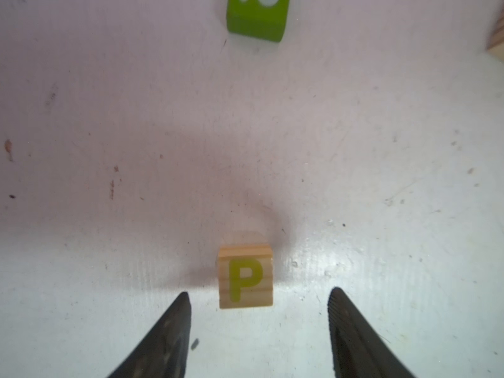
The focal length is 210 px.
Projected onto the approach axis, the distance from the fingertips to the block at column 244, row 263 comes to 2 centimetres.
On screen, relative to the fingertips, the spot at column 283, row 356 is lower.
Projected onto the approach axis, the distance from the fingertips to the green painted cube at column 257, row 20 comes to 6 centimetres.
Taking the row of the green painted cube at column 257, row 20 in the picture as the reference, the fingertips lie below it.
